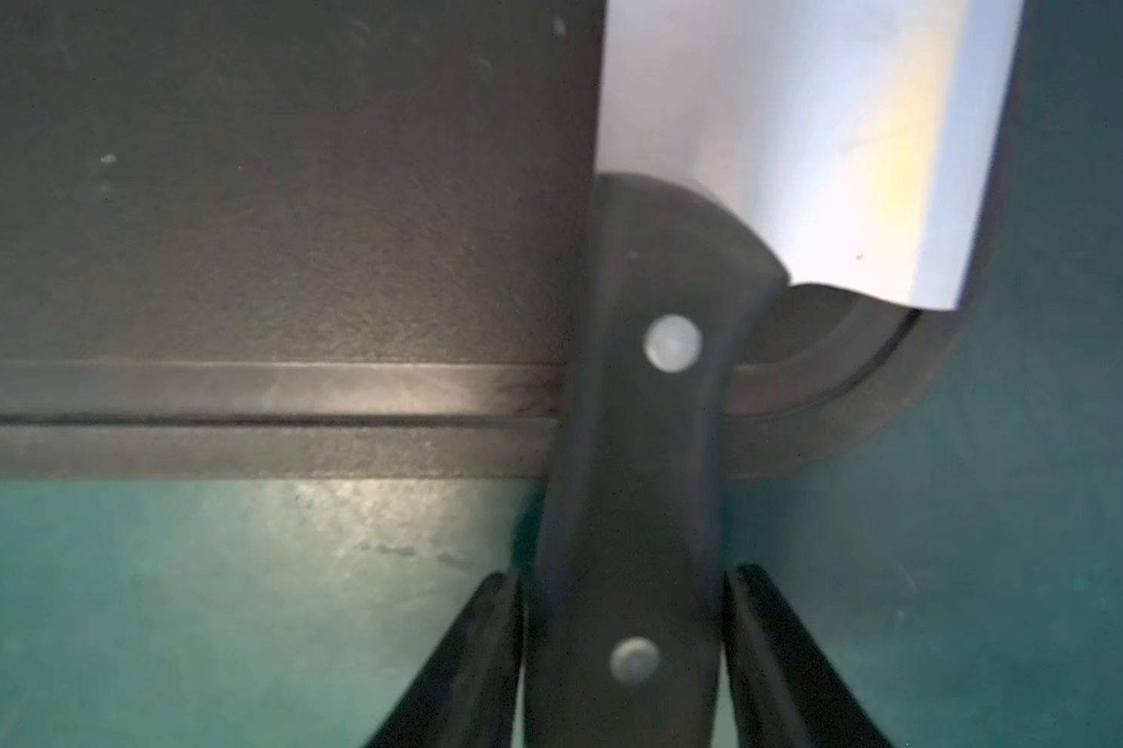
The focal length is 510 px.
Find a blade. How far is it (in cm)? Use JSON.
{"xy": [806, 84], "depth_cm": 7.7}
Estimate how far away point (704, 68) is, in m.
0.076
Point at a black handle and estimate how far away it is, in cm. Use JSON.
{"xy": [640, 478], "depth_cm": 7.7}
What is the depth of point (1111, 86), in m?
0.093
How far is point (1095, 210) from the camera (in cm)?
9.7
